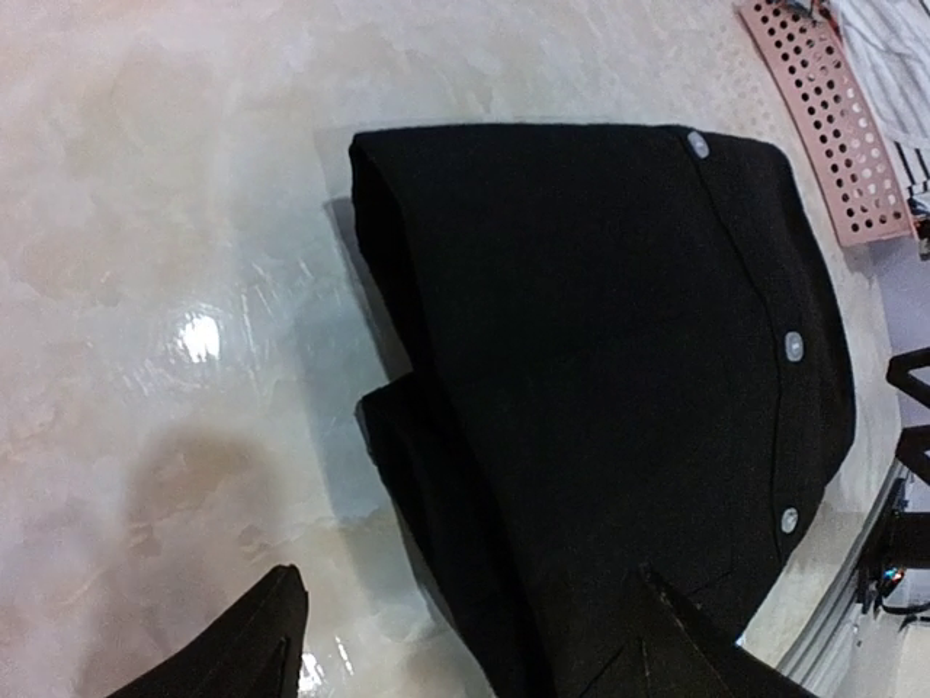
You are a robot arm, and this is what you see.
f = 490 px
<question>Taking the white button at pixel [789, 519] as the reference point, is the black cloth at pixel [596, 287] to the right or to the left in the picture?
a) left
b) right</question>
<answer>a</answer>
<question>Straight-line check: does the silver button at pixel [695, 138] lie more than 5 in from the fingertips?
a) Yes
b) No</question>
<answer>a</answer>
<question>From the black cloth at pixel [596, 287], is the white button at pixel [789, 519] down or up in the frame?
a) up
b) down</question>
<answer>b</answer>
